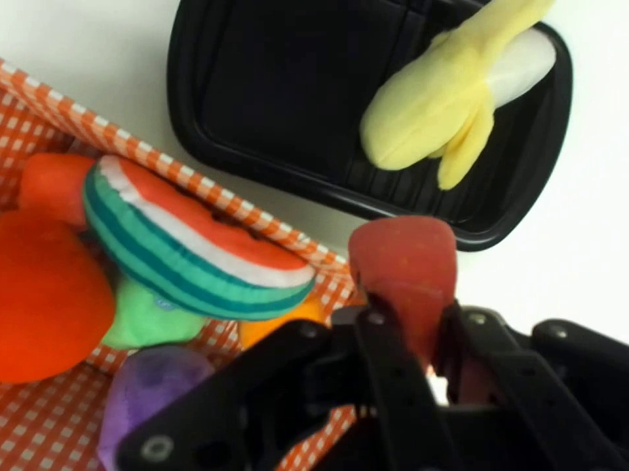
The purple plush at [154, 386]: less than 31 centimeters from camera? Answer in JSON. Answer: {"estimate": true}
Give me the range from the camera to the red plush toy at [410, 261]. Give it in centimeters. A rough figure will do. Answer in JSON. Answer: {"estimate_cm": 15}
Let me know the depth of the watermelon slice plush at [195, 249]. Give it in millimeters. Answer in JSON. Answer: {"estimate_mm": 226}
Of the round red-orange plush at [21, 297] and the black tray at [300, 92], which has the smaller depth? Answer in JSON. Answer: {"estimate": "round red-orange plush"}
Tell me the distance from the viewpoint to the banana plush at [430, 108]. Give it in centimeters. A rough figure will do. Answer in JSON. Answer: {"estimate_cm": 27}
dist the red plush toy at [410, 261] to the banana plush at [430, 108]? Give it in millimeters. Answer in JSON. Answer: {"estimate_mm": 155}
